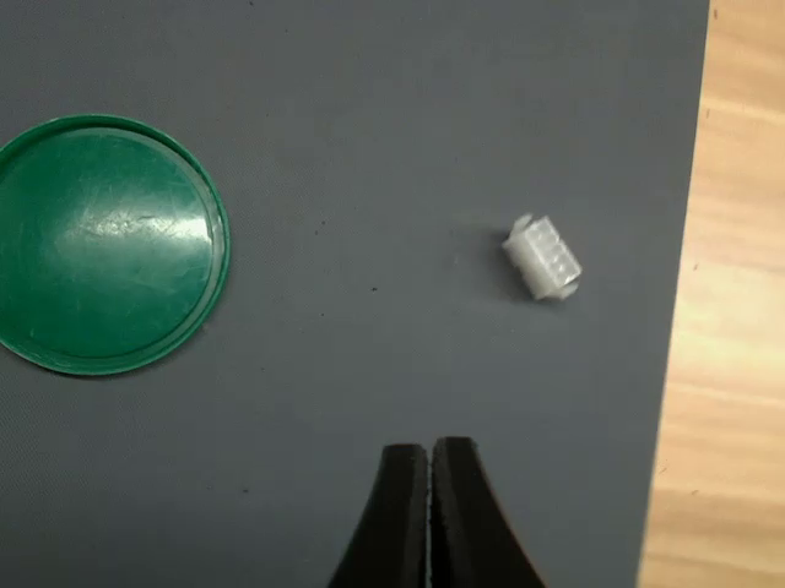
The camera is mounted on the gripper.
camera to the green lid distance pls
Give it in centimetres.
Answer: 25.2 cm
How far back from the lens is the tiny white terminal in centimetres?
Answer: 25.2 cm
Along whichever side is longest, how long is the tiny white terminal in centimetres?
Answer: 3.2 cm
